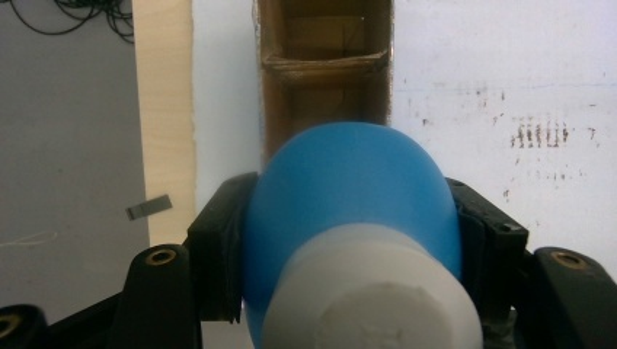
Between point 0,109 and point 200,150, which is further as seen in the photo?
point 0,109

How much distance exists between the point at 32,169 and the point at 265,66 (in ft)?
4.32

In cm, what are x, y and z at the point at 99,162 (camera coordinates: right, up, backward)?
(-75.0, 4.6, -112.4)

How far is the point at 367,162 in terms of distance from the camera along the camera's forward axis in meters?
0.08

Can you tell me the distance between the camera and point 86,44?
109.1 centimetres

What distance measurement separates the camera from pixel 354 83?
1.179 ft

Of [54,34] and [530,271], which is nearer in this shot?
[530,271]

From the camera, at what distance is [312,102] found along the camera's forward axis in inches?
15.95

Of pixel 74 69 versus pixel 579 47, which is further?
pixel 74 69

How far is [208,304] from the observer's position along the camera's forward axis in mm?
76

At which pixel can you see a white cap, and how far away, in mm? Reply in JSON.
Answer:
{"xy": [370, 290], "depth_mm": 52}

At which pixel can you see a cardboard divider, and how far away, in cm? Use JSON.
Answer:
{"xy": [323, 64], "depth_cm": 27.0}

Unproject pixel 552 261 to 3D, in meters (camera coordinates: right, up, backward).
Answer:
(0.053, -0.019, -0.068)

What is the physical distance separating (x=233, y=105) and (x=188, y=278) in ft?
1.26

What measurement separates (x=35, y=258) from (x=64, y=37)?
0.82 meters

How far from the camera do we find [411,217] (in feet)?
0.25

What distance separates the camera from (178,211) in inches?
17.92

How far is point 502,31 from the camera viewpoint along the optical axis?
39.2 cm

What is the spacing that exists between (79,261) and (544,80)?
1463 millimetres
